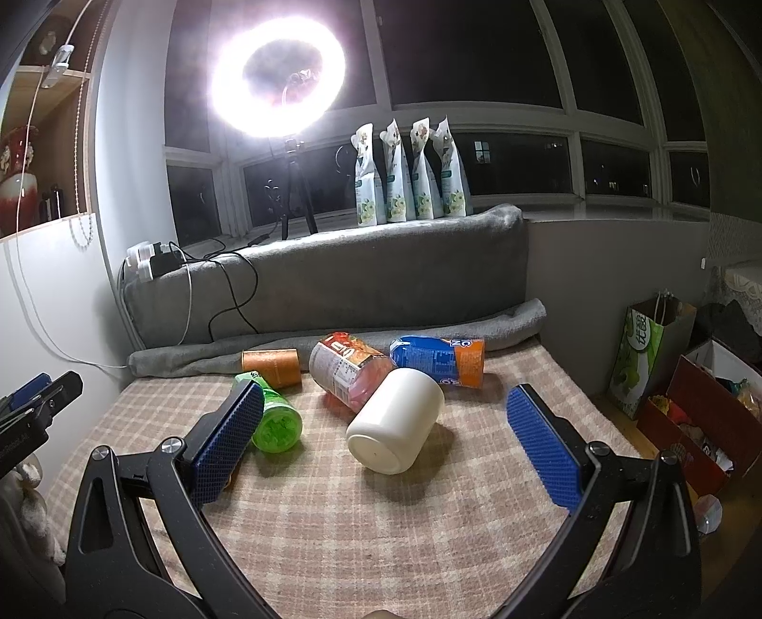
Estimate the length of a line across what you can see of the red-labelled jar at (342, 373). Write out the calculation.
Real size ≈ 7.8 cm
Endpoints: (328, 393), (365, 342)
Size in the image = √((365 − 328)² + (393 − 342)²) = 63 px
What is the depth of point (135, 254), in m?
0.437
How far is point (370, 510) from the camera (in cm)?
21.7
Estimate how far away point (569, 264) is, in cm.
45.7
